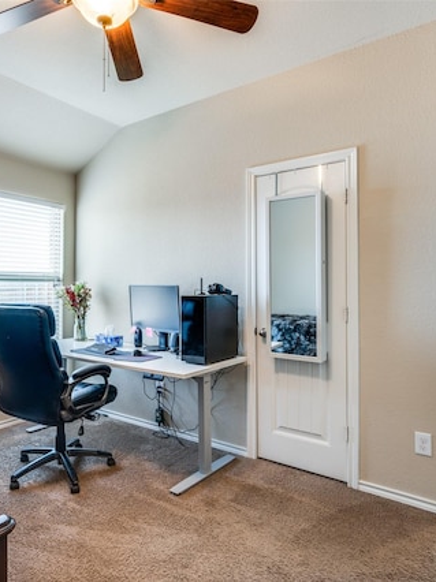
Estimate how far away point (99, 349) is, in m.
3.170
